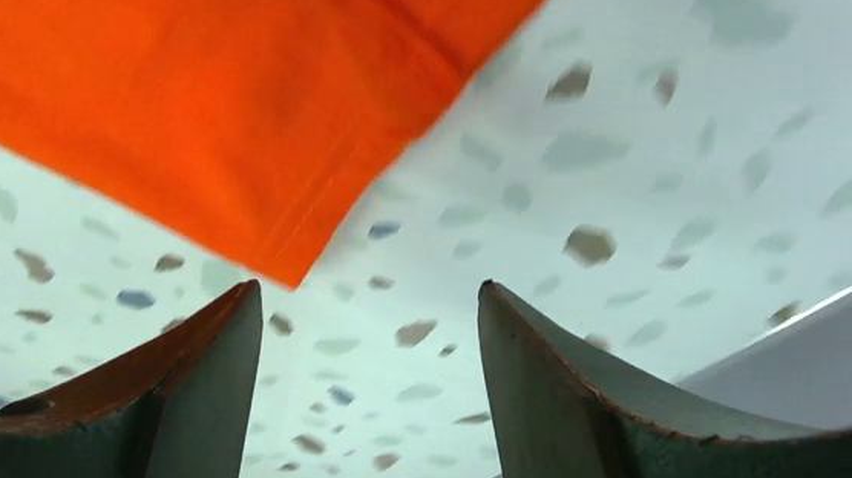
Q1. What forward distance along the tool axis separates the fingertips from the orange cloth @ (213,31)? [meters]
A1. 0.062 m

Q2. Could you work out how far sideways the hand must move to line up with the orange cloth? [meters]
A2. 0.042 m to the left

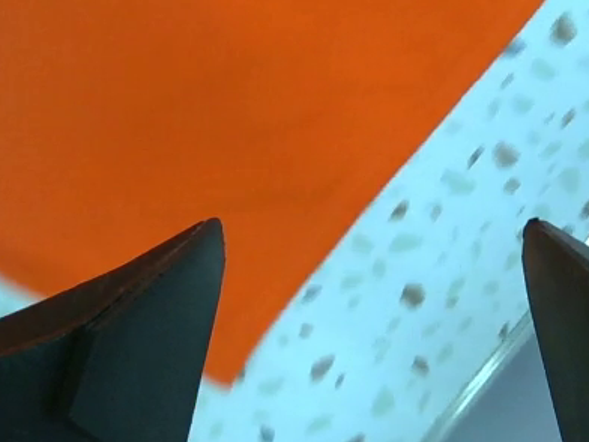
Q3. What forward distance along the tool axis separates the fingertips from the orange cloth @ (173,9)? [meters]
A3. 0.185 m

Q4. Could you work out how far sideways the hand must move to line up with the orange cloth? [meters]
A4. 0.109 m to the left

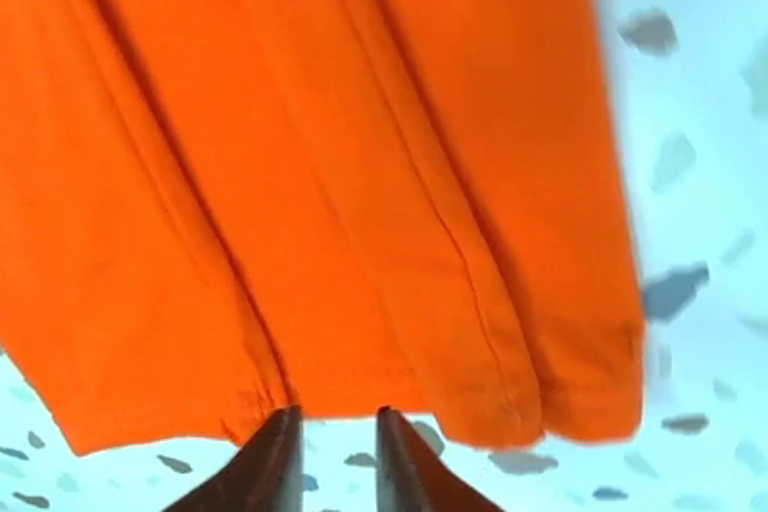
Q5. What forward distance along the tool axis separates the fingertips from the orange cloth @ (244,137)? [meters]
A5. 0.089 m

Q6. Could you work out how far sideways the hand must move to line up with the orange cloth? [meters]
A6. 0.025 m to the left

